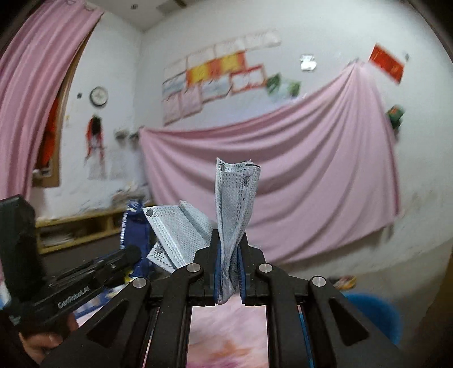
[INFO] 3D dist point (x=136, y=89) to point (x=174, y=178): 1221 mm
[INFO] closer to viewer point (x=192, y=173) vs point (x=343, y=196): Point (x=343, y=196)
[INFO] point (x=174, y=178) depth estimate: 1254 mm
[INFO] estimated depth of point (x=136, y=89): 1517 mm
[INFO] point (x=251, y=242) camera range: 1068 mm
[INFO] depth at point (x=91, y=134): 1072 mm
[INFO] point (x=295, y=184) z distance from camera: 994 mm
